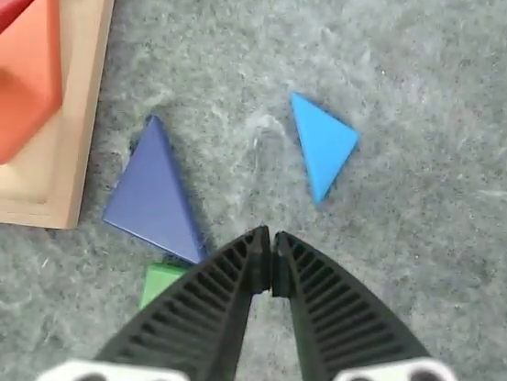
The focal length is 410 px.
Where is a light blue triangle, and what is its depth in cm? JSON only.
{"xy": [323, 143], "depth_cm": 17.5}
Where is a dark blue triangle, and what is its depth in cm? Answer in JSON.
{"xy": [157, 194], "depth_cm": 17.0}
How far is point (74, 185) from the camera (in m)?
0.169
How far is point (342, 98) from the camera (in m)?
0.184
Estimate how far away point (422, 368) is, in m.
0.074
